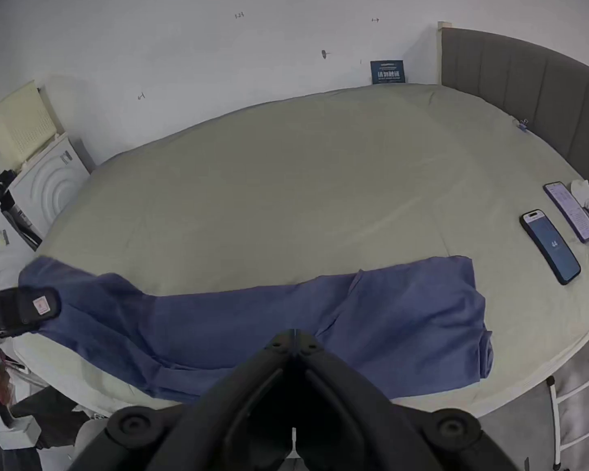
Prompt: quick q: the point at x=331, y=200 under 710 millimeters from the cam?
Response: yep

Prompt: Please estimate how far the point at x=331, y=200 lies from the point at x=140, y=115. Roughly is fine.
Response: 1271 millimeters

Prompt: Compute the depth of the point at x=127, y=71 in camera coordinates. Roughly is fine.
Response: 804 millimeters

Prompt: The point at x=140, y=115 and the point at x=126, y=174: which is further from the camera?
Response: the point at x=140, y=115

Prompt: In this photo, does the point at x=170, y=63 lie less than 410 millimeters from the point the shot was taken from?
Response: nope

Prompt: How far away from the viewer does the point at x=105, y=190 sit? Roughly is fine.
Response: 751 millimeters

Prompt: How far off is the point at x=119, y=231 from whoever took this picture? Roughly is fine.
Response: 497 millimeters

